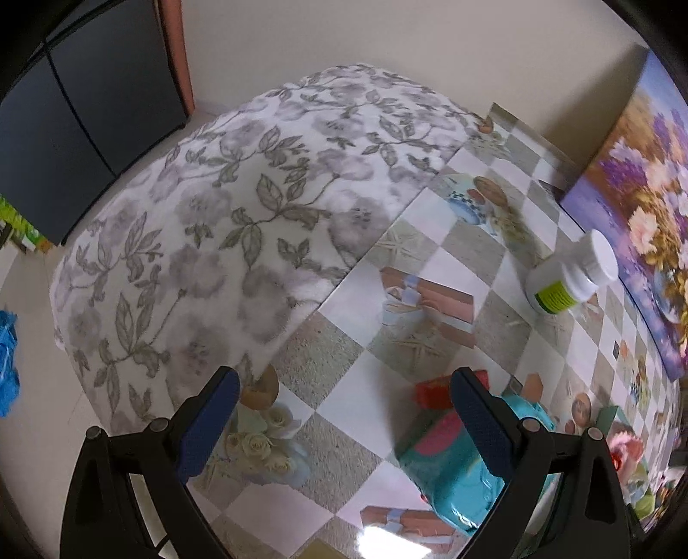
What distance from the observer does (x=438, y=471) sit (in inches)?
4.32

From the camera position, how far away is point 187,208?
0.236 meters

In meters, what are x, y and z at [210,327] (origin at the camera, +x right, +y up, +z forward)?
(-0.109, -0.026, 0.197)

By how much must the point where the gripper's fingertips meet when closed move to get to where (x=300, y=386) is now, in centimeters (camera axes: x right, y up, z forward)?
(-3.1, -3.4, 5.8)

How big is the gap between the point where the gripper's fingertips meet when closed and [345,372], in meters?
0.069

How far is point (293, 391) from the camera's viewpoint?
0.612 feet

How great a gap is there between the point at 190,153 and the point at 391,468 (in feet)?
1.349

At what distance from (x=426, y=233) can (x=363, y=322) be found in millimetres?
111

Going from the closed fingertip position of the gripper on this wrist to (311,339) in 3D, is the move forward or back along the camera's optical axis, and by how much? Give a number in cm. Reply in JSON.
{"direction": "forward", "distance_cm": 7.1}

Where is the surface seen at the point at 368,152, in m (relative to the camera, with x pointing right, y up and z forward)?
(0.030, 0.170, 0.281)

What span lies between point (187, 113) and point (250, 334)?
1390mm

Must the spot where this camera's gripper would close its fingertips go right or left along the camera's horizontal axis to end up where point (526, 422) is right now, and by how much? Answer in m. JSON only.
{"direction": "right", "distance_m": 0.061}

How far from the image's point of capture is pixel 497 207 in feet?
0.892

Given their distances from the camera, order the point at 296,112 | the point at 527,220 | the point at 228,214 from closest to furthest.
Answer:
1. the point at 228,214
2. the point at 527,220
3. the point at 296,112

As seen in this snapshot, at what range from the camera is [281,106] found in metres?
0.310

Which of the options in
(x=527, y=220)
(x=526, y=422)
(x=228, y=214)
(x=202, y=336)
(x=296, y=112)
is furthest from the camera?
(x=296, y=112)

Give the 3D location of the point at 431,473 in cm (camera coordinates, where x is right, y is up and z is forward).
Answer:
(4.9, -9.8, 11.5)

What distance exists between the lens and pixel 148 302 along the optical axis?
0.199 metres

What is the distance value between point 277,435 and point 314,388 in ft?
0.154

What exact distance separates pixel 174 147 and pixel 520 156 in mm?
534

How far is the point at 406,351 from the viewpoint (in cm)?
20.4

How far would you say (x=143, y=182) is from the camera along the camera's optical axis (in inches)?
9.79

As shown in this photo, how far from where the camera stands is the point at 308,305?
0.211m

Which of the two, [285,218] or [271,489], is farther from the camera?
[285,218]

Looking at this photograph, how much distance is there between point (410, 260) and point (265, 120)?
0.278m

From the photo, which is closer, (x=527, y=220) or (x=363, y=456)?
(x=363, y=456)

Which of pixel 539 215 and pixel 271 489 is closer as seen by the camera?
pixel 271 489
